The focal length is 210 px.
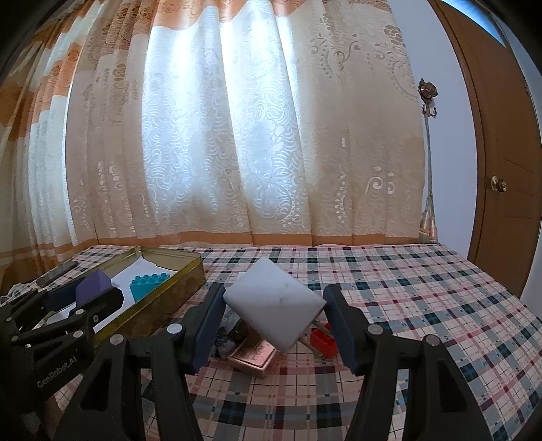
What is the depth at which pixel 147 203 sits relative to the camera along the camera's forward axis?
50.7cm

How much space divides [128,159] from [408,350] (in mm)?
660

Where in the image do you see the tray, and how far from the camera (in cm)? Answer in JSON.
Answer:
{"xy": [169, 291], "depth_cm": 26.2}

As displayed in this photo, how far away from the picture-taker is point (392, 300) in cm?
27.4

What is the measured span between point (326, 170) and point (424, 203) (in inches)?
12.89

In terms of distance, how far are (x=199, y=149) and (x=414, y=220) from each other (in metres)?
0.585

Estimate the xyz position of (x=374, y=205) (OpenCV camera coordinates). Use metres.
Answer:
(0.243, -0.068, 0.459)

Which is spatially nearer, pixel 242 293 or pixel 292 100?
pixel 242 293

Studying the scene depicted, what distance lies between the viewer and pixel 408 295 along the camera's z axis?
275 millimetres

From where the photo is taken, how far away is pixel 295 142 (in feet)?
1.405

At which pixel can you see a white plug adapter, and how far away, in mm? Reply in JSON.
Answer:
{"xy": [271, 305], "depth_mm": 102}

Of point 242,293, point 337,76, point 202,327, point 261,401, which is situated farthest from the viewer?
point 337,76

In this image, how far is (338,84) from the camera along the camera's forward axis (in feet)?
1.214

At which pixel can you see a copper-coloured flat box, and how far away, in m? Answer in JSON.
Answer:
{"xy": [252, 356], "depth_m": 0.181}

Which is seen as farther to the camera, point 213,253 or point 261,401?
point 213,253

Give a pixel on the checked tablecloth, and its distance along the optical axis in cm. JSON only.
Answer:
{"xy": [423, 288], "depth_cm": 28.4}

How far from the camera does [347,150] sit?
0.422 meters

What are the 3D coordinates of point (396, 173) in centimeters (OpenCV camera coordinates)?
(29.5, -14.5, 42.2)

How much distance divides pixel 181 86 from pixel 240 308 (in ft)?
1.905

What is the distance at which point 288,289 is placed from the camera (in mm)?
108

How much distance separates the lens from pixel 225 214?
19.94 inches
